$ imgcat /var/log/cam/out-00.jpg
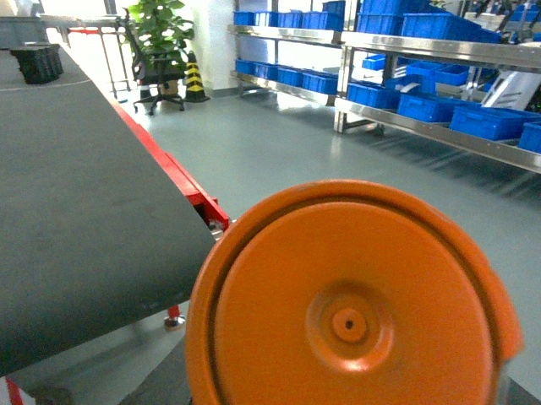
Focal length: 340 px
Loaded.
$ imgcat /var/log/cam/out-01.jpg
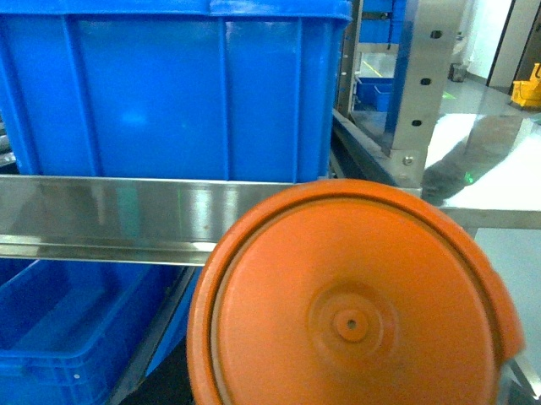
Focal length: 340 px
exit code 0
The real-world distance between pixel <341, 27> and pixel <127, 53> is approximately 18 centimeters.
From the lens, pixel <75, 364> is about 63 centimeters away.
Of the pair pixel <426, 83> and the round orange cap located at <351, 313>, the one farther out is pixel <426, 83>.
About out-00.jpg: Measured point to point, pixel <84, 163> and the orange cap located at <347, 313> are 79 centimeters apart.
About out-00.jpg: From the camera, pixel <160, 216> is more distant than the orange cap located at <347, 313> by 47 centimeters.
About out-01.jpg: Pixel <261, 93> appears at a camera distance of 30 centimeters.
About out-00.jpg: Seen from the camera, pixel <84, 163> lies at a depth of 72 centimeters.
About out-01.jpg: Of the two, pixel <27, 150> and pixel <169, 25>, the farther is pixel <27, 150>.
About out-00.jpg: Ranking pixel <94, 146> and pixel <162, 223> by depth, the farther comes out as pixel <94, 146>.
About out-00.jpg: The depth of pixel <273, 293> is 7 centimeters.
